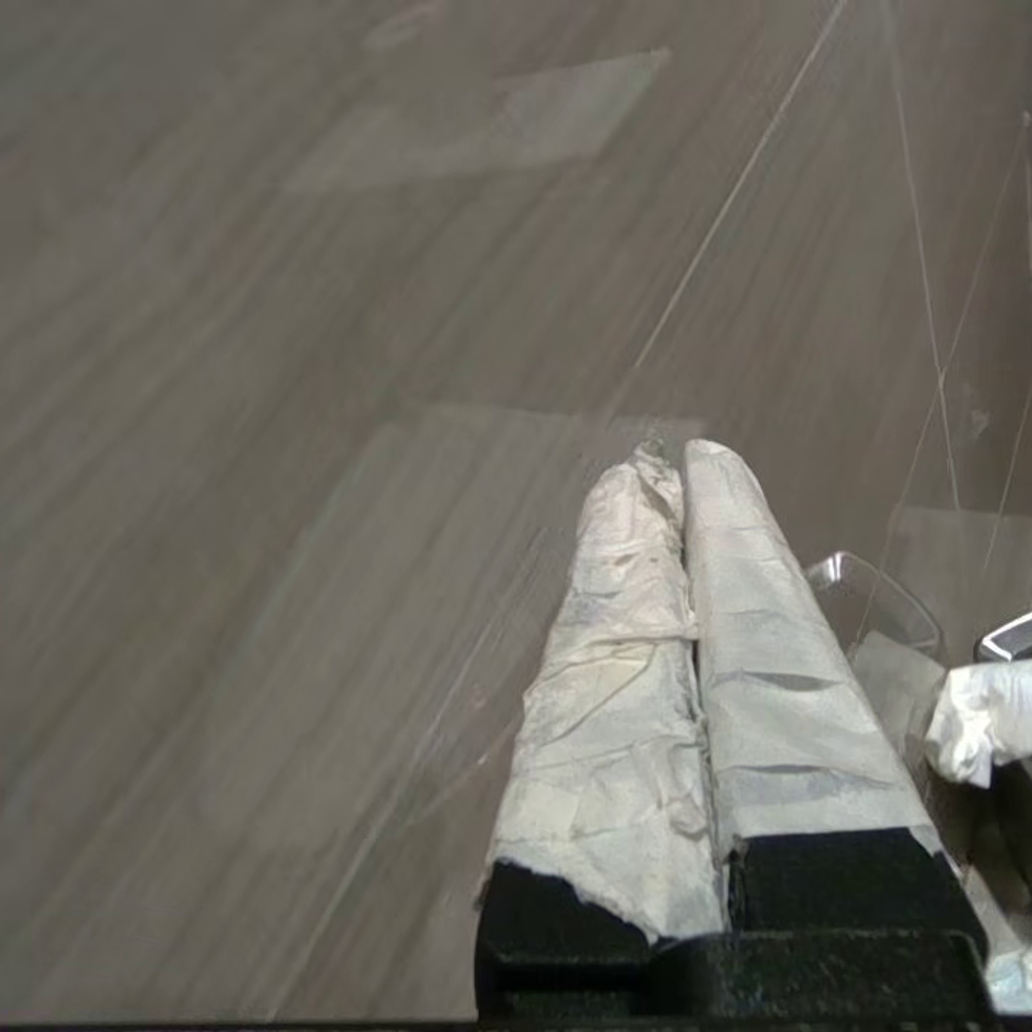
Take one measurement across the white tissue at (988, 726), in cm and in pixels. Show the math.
Actual size ≈ 8.6 cm
Edges: (974, 665), (997, 765)
Apparent size = sqrt((997 - 974)^2 + (765 - 665)^2) = 103 px
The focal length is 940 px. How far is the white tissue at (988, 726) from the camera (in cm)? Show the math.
Depth = focal length * actual size / apparent size = 940 * 8.6 / 103 = 78.5 cm
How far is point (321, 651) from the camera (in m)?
0.209
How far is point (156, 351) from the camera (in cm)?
17.0
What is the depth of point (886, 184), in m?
0.530
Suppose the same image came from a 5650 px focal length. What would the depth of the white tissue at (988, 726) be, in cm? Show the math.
Depth = focal length * actual size / apparent size = 5650 * 8.6 / 103 = 471.7 cm
